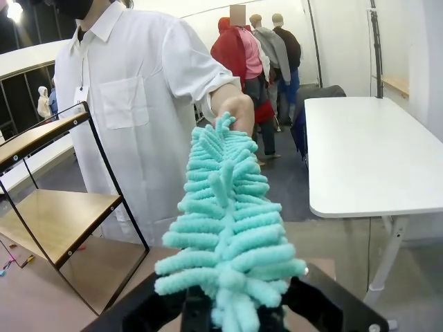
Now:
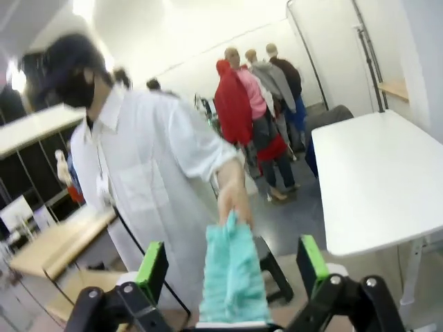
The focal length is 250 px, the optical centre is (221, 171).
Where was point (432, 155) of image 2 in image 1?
[426, 144]
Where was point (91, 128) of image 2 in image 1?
[80, 40]
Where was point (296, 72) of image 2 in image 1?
[298, 45]
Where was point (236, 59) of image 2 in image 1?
[241, 14]
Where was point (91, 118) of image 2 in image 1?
[83, 29]
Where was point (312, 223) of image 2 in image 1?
[285, 194]
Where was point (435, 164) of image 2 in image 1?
[428, 152]
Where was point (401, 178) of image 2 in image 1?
[394, 156]
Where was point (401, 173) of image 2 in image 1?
[393, 152]
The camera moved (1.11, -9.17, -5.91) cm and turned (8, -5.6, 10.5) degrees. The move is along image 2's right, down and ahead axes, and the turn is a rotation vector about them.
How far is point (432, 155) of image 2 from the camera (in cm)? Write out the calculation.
Match in image 1: (426, 144)
Lens distortion: too large to triangulate
Estimated depth ~ 71.5 cm
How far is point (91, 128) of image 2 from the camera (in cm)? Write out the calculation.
Match in image 1: (80, 40)
Lens distortion: too large to triangulate
Estimated depth ~ 74.3 cm
